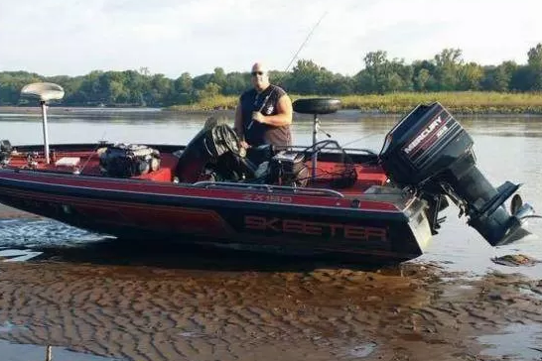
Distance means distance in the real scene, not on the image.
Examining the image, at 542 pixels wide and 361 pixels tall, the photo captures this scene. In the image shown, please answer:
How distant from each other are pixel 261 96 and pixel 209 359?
3.71 meters

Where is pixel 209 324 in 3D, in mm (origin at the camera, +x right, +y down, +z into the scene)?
(-468, 1107, 5556)

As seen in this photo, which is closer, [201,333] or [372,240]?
[201,333]

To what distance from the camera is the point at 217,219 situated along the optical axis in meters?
7.10

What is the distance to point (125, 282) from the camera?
265 inches

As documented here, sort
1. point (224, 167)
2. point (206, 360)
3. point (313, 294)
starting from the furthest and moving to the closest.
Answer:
point (224, 167) → point (313, 294) → point (206, 360)

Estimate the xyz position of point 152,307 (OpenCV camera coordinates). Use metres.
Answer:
(-0.98, 1.05, 5.95)

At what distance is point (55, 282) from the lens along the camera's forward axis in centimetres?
672

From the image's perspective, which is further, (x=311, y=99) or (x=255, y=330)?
(x=311, y=99)

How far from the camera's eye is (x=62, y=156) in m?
9.37

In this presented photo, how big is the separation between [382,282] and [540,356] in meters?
2.01

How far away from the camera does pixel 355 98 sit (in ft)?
162

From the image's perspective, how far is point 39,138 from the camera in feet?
76.5

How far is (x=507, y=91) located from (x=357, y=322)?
55.1 m

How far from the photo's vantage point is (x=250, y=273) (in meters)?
7.02

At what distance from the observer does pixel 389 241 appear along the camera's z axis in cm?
663

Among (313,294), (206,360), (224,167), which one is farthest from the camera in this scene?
(224,167)

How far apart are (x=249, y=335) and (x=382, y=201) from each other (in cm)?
191

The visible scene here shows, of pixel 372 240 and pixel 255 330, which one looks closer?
pixel 255 330

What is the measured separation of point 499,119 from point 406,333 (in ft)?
112

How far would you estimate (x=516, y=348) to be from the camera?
4.98m

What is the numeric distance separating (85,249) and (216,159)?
188 centimetres

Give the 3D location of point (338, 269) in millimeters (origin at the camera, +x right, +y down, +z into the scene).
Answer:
(650, 863, 7071)
